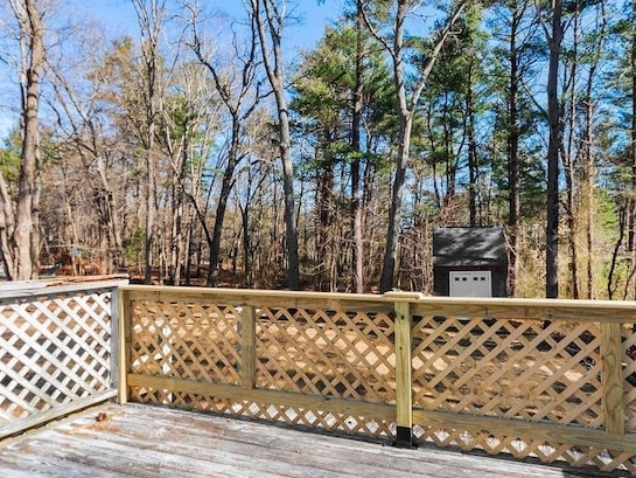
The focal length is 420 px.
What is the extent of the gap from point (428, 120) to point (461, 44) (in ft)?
9.61

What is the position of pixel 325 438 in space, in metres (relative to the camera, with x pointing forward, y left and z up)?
(2.63, -0.05, -1.25)

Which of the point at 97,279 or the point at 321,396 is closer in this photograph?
the point at 321,396

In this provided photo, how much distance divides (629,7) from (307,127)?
8.80 meters

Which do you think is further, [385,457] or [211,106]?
[211,106]

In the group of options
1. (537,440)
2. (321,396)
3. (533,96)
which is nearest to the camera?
(537,440)

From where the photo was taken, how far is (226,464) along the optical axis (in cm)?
232

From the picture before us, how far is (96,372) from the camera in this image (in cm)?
330

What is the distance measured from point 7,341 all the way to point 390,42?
37.1 feet

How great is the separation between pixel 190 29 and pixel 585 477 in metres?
13.2

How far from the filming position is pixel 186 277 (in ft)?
60.7

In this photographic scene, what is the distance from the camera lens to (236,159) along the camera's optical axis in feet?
39.9

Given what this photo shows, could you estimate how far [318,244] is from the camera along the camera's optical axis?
14.8 meters

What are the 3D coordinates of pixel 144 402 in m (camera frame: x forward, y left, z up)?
(3.32, 1.34, -1.26)

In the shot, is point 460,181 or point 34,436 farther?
point 460,181

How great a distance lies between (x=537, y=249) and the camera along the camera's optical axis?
33.4 ft

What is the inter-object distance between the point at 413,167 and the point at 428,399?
38.4 ft

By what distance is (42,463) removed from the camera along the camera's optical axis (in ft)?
7.87

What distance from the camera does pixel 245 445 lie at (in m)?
2.55

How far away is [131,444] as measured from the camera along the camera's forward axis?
2592 mm

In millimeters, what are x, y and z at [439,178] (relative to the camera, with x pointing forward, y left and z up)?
(15693, -4637, 2313)

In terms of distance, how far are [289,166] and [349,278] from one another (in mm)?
5060

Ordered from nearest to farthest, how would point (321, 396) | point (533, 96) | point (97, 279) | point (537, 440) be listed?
1. point (537, 440)
2. point (321, 396)
3. point (97, 279)
4. point (533, 96)
